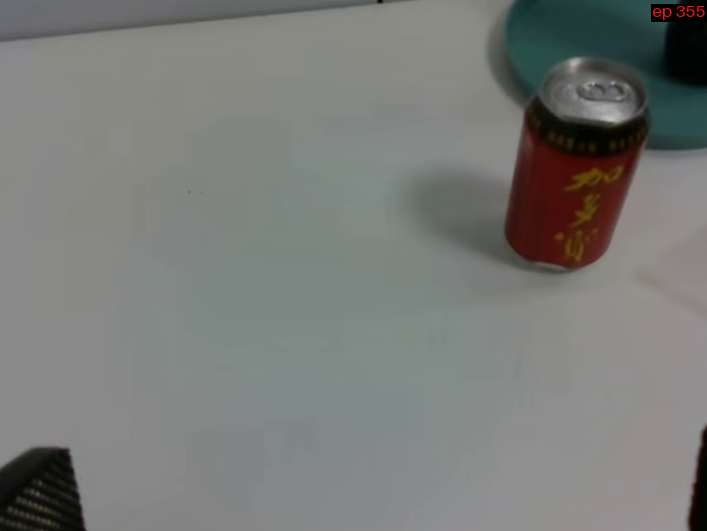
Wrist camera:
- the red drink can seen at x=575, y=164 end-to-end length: 0.126 metres
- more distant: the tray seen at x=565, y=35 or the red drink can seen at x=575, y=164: the tray
